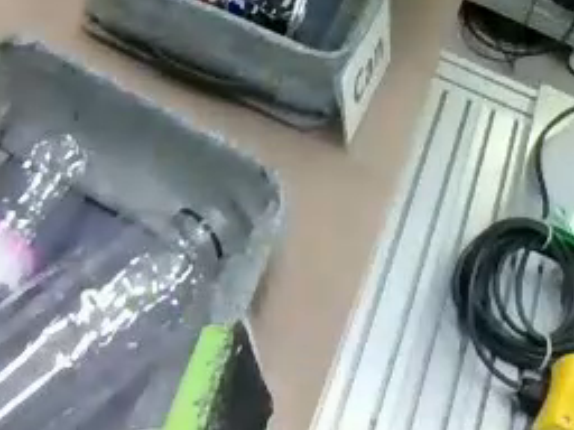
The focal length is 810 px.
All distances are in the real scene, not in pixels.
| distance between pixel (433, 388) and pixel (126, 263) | 306 mm |
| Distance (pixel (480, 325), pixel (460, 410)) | 82 mm |
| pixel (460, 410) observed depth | 688 mm |
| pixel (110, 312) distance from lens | 518 mm |
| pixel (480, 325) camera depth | 719 mm |
